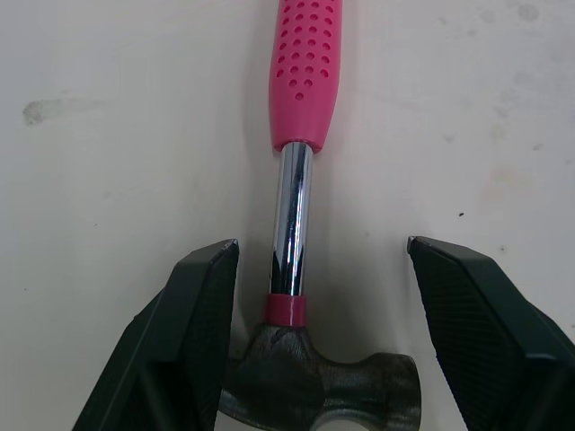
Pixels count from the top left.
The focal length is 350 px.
Q1. Need the farther of the hammer @ (293, 206) and pixel (491, 323) from the camera.
A1. the hammer @ (293, 206)

Q2. Need the farther of pixel (361, 184) and pixel (204, 411) from the camera.
A2. pixel (361, 184)

Q3. Need the farther of pixel (353, 37) and pixel (500, 329) from the camera.
A3. pixel (353, 37)

Q4. Pixel (353, 37) is how far from the hammer @ (293, 206) in inches?
A4. 2.7 in

Q5. Distance, pixel (361, 184) to pixel (199, 114) in inches?
A5. 2.2 in

Q6. Could you estimate how far pixel (199, 114) is from the camera in inches?
A6. 4.5 in

